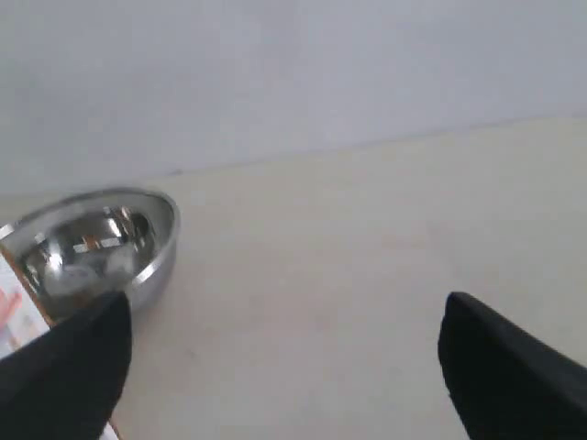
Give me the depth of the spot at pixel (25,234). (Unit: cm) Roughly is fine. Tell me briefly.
Roughly 50 cm.
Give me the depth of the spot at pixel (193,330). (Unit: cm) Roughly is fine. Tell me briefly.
Roughly 42 cm.
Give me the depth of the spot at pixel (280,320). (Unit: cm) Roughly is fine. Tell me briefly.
Roughly 41 cm.
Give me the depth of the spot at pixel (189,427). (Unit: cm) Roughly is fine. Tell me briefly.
Roughly 33 cm.
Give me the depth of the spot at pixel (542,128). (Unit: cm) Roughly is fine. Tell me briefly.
Roughly 63 cm.
